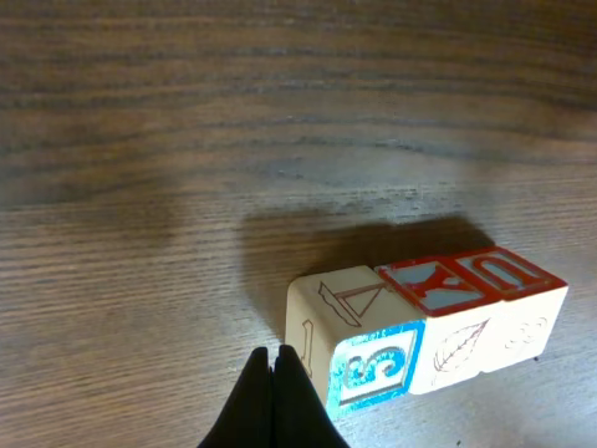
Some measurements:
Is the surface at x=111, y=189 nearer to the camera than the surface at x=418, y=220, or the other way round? That's the surface at x=111, y=189.
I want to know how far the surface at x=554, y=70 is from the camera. The depth is 14.0 centimetres.
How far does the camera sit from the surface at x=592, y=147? The depth is 16.6 centimetres.
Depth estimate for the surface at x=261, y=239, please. It's 12.0 centimetres away.
